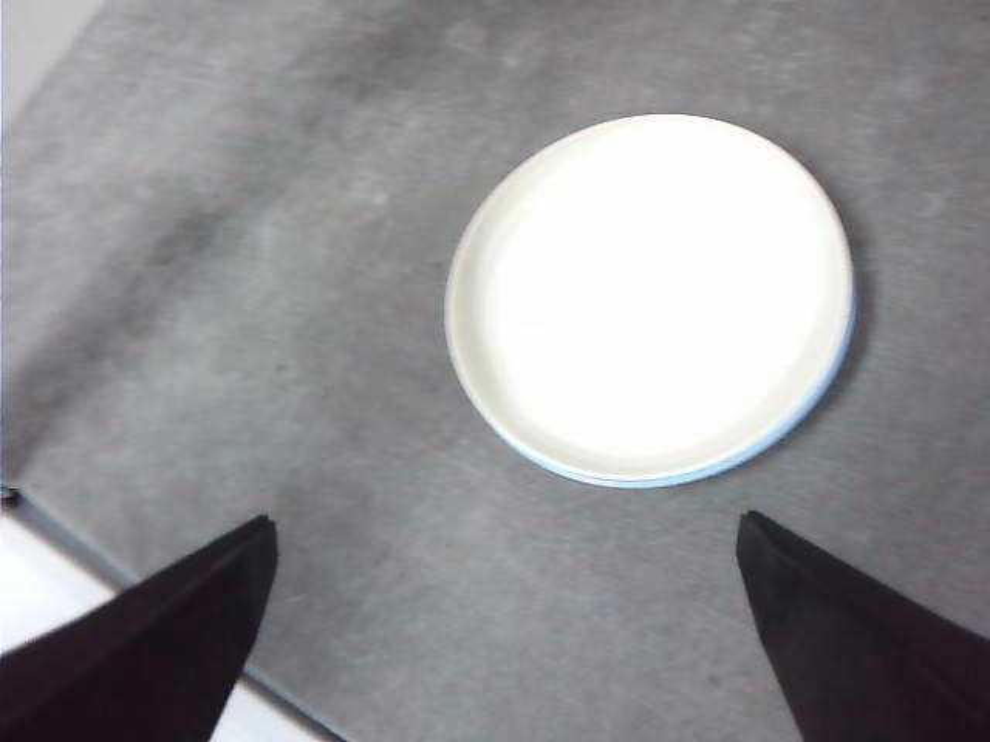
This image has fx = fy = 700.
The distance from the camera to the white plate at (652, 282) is 39 cm.
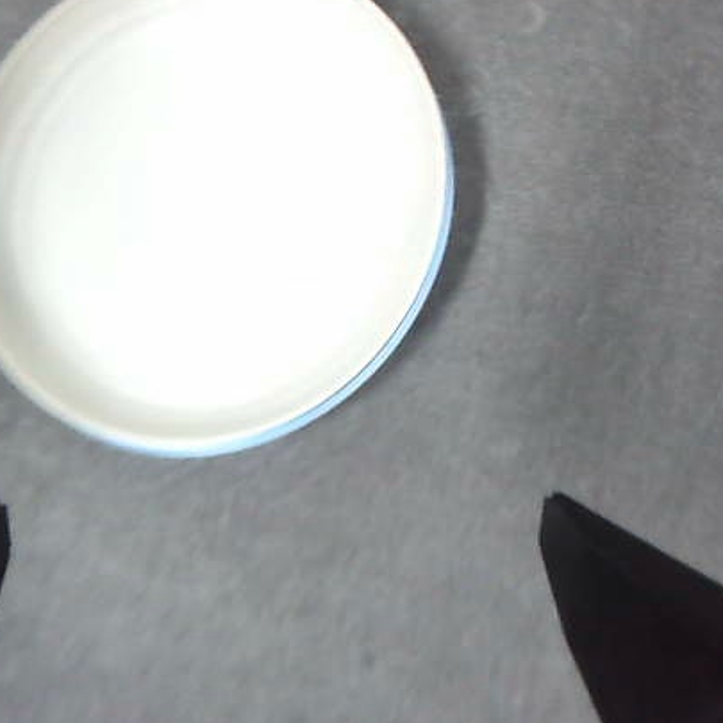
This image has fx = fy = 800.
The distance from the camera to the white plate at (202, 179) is 35 cm.
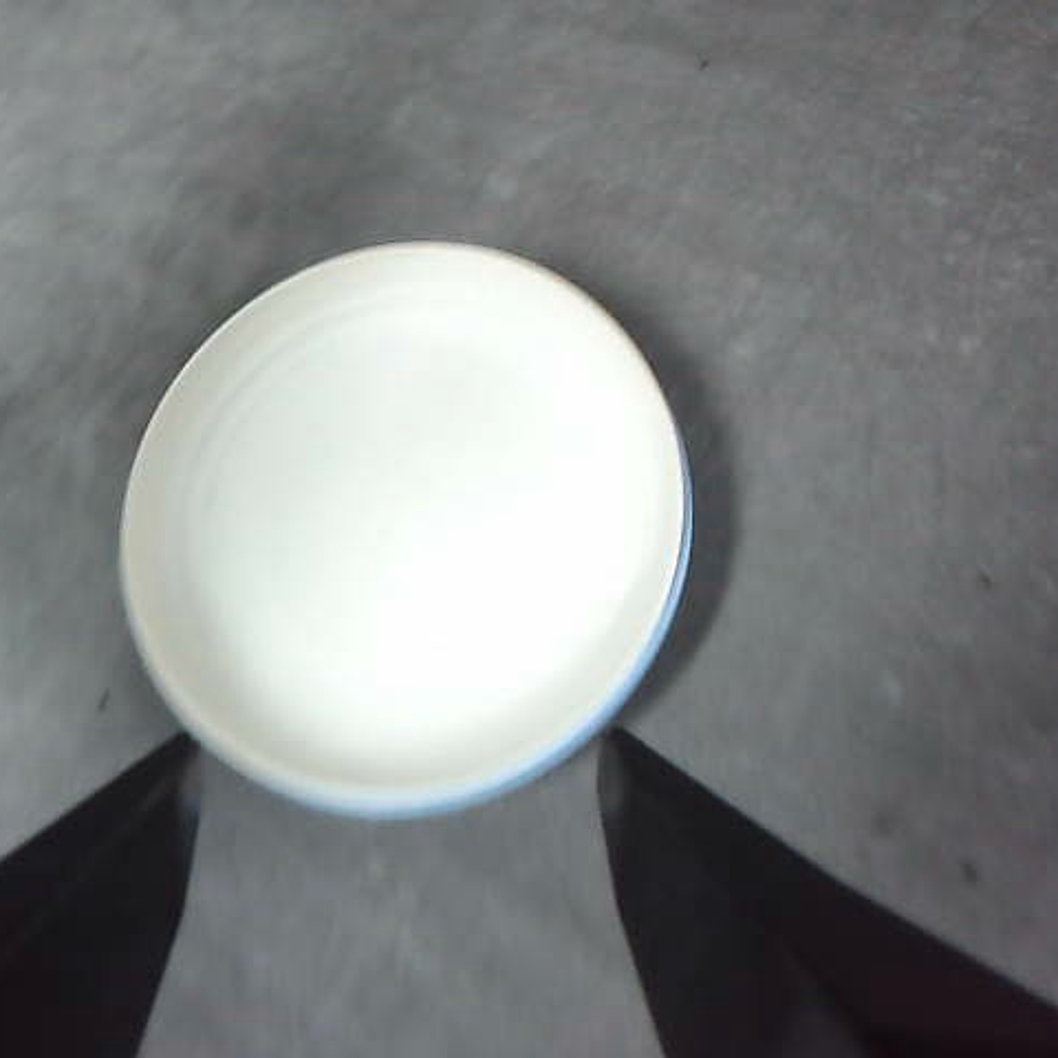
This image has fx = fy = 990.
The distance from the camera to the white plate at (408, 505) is 37 cm.
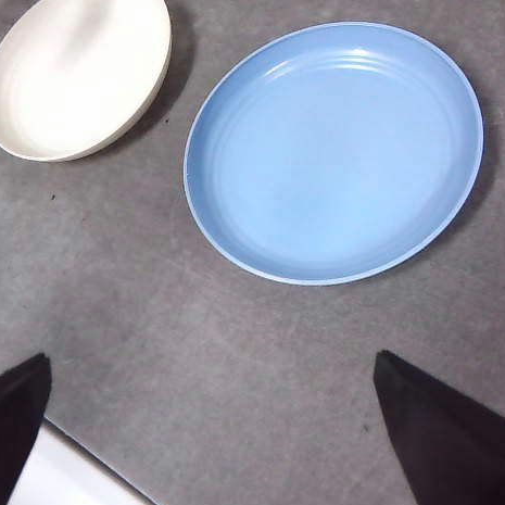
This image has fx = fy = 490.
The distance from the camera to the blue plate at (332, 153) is 35 cm.
